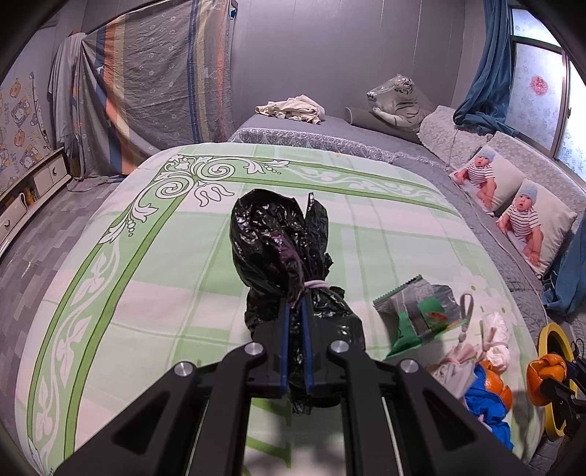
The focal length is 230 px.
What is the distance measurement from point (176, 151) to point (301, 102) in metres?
1.400

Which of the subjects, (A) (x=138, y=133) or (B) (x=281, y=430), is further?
(A) (x=138, y=133)

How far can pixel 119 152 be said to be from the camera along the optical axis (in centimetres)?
145.9

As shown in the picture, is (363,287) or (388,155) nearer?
(363,287)

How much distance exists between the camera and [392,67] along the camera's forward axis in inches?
58.20

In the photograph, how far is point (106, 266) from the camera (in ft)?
0.666

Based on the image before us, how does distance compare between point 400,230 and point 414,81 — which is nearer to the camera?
point 400,230

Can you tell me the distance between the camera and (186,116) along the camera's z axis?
4.540ft

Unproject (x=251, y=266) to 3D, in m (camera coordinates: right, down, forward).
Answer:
(-0.024, 0.010, 0.126)

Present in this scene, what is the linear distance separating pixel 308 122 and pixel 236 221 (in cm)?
160.8

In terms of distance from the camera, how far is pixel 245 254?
0.414 ft

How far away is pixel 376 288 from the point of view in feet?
0.773

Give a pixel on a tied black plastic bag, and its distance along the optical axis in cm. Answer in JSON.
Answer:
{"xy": [278, 241], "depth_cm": 12.8}

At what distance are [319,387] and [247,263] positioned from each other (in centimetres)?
8.1

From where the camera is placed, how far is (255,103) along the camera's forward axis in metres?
1.782

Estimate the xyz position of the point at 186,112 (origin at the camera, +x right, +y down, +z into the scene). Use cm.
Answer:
(-82.2, -105.2, 136.1)

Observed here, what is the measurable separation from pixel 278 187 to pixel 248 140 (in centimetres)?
96.4

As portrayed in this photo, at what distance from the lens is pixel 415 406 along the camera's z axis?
0.155 feet

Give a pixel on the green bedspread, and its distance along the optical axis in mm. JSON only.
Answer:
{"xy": [146, 278], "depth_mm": 204}
